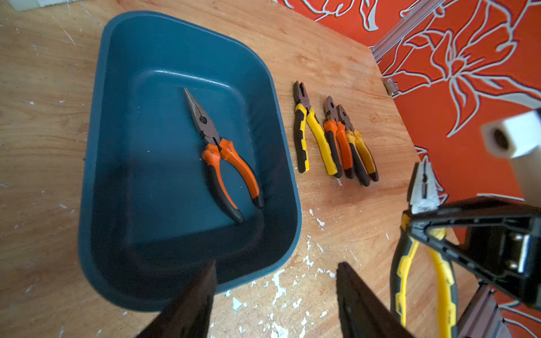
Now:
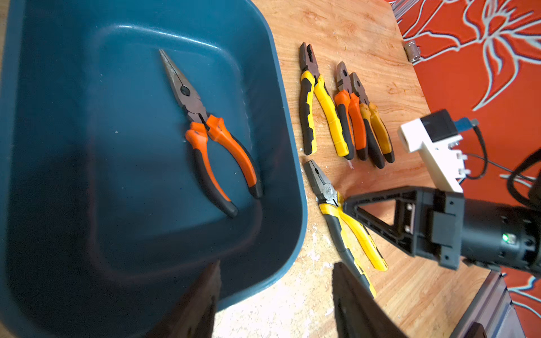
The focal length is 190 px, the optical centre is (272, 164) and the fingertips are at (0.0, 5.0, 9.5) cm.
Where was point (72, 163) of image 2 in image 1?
[117, 175]
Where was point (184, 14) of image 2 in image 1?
[204, 62]
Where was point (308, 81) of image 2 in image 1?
[301, 112]
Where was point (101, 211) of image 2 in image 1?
[135, 214]
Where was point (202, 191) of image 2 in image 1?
[214, 200]
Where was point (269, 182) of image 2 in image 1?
[269, 195]
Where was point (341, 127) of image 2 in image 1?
[330, 150]
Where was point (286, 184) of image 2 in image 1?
[284, 197]
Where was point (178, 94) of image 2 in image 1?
[198, 122]
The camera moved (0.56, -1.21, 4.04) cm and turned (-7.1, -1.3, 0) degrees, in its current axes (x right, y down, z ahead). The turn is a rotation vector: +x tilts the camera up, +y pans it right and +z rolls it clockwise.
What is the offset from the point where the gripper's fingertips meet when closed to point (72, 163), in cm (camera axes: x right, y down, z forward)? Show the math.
Same point in image 1: (117, 175)
Lens distortion: small
Corrected for the turn = (117, 175) rotated by (7.1, 1.3, 0) degrees = (124, 151)
Parallax in x = 124 - 72 = 52 px
Pixels from centre = 124 - 272 = -148 px
Depth = (focal length * move right - pixels from centre * move ahead) / parallax = (190 * 0.56 - (-148) * 4.04) / 52 = (106.4 - (-597.92)) / 52 = 704.32 / 52 = 13.5 cm
Right of the camera = (x - centre x) * depth / focal length = (72 - 272) * 13.5 / 190 = -14.2 cm
Down from the camera = (y - centre y) * depth / focal length = (163 - 164) * 13.5 / 190 = -0.1 cm
Offset = (right, down, depth) - fingertips = (-14.2, -0.1, 13.5) - (0.0, 5.0, 9.5) = (-14.2, -5.1, 4.0) cm
If I closed now, would that point be between the fingertips? no
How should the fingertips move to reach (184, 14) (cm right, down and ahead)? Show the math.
Same point in image 1: (204, 62)
Lens distortion: small
Corrected for the turn = (204, 62) rotated by (7.1, 1.3, 0) degrees = (204, 30)
Parallax in x = 204 - 184 = 20 px
Pixels from centre = 204 - 272 = -68 px
Depth = (focal length * move right - pixels from centre * move ahead) / parallax = (190 * 0.56 - (-68) * 4.04) / 20 = (106.4 - (-274.72)) / 20 = 381.12 / 20 = 19.1 cm
Right of the camera: about -8.8 cm
Down from the camera: about -14.3 cm
Offset = (right, down, depth) - fingertips = (-8.8, -14.3, 19.1) - (0.0, 5.0, 9.5) = (-8.8, -19.3, 9.6) cm
If I closed now, would that point be between the fingertips? no
